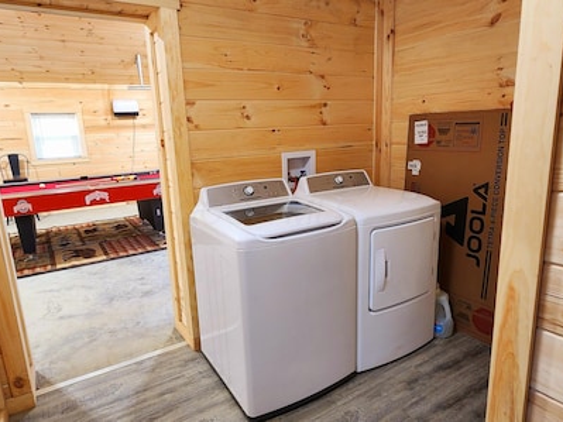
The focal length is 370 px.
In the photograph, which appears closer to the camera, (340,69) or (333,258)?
(333,258)

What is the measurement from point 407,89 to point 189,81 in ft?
4.76

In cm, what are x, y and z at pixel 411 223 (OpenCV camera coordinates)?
(67, 7, 195)

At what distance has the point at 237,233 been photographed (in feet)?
5.11

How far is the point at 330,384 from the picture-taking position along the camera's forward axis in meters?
1.86

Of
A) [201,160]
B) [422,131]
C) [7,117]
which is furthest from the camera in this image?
[7,117]

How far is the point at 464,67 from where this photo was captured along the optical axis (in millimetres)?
2195

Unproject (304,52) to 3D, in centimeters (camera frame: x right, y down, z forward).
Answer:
(13, -97, 230)

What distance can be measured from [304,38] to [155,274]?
243 centimetres

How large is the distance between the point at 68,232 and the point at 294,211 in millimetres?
4139

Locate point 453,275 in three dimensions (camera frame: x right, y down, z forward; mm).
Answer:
(1063, 404, 2361)

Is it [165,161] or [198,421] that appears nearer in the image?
[198,421]

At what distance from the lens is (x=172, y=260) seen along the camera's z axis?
234 centimetres

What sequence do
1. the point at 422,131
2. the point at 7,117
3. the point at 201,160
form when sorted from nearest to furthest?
the point at 201,160 < the point at 422,131 < the point at 7,117

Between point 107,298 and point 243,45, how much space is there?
7.36 feet

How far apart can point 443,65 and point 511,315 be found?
6.06 feet

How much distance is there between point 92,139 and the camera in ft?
19.8

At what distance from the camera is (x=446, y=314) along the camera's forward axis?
7.62 feet

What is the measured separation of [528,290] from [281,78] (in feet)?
5.86

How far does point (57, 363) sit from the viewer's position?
2152mm

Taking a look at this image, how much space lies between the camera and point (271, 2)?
6.99 ft

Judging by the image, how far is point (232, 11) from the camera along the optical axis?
201 cm

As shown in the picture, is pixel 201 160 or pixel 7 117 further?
pixel 7 117
